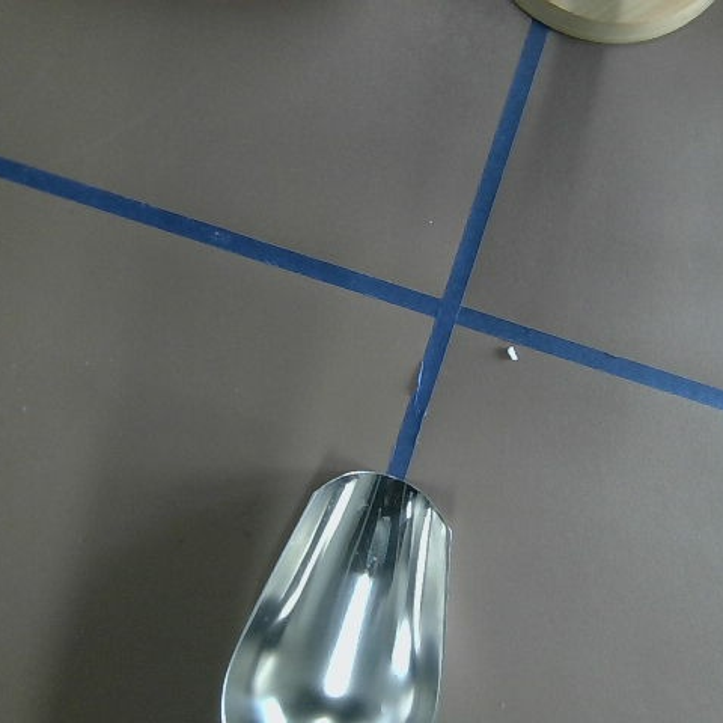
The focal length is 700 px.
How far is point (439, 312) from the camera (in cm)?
35.6
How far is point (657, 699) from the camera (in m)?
0.36
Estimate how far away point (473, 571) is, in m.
0.36
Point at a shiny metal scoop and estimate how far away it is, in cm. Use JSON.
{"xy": [341, 643], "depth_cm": 32.1}
